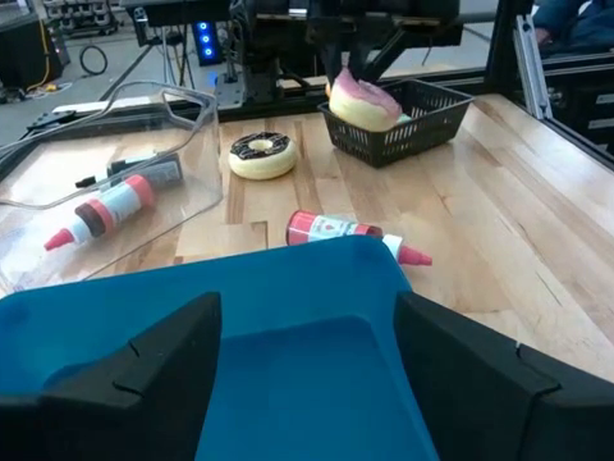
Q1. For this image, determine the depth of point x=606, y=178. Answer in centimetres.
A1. Somewhere near 44.5cm.

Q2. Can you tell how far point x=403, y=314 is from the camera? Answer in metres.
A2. Close to 0.103m.

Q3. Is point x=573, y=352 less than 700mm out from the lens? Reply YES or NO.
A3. YES

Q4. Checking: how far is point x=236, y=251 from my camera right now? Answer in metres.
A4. The depth is 0.380m.

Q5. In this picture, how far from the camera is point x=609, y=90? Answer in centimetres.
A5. I'd say 66.6cm.

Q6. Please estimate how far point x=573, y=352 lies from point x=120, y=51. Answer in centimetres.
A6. Roughly 532.2cm in a straight line.

